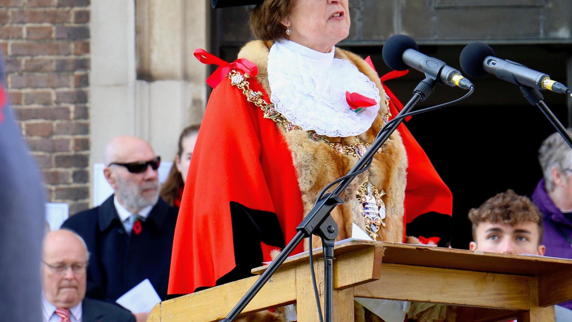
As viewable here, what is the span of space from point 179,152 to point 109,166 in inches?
17.0

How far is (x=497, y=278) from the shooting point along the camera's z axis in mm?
6006

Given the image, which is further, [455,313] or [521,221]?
[521,221]

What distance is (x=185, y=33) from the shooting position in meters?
13.7

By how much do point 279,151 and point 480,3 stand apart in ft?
25.2

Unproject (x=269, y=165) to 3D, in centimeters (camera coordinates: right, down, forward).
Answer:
(-5, 1, 704)

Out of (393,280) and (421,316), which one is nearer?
(393,280)

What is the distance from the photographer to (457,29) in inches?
572

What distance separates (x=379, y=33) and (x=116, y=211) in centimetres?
348

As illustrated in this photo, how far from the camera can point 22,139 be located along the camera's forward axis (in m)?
2.52

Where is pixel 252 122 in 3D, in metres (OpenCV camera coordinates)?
(-0.10, -0.12, 7.10)

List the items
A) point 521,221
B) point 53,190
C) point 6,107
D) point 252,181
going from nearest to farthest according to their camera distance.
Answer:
point 6,107 → point 252,181 → point 521,221 → point 53,190

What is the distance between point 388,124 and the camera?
5842 mm

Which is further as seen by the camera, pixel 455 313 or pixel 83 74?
pixel 83 74

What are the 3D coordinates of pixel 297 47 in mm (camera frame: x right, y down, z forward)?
(38, -373, 7581)

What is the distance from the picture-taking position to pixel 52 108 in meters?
13.9

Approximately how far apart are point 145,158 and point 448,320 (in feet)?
16.3

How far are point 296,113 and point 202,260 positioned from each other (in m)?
0.70

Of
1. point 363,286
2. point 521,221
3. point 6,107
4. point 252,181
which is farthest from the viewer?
point 521,221

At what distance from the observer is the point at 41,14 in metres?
14.1

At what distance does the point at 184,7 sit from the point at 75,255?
148 inches

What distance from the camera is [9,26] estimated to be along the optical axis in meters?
14.1

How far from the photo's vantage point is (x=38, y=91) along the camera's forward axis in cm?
1396
